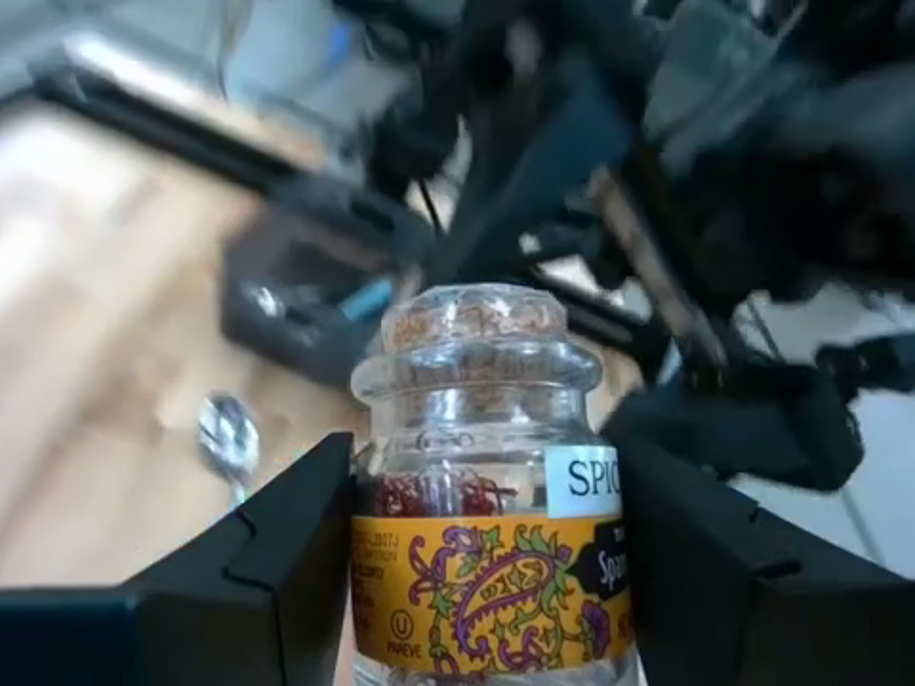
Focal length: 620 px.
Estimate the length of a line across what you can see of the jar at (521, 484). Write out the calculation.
Actual size ≈ 3.6 cm
Opposite edges: (358, 492), (617, 480)
Size in the image = √((617 - 358)² + (492 - 480)²) = 259 px
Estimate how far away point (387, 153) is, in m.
0.61
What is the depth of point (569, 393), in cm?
9.0
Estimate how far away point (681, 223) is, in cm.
18.4
